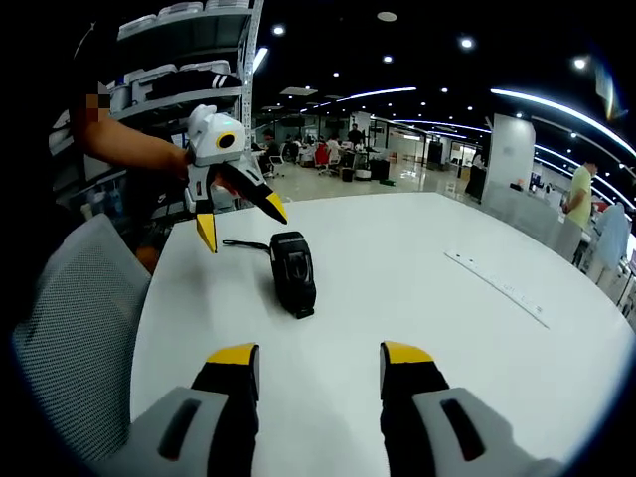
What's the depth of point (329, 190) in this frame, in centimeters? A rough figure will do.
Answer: 347 cm
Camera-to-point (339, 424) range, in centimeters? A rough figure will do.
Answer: 14 cm
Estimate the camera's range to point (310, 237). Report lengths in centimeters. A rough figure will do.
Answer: 46 cm
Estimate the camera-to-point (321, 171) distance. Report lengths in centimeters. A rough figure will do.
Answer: 492 cm
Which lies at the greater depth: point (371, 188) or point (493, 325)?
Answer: Point (371, 188)
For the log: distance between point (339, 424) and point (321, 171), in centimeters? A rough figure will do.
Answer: 517 cm
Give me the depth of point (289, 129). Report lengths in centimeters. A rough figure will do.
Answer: 519 cm
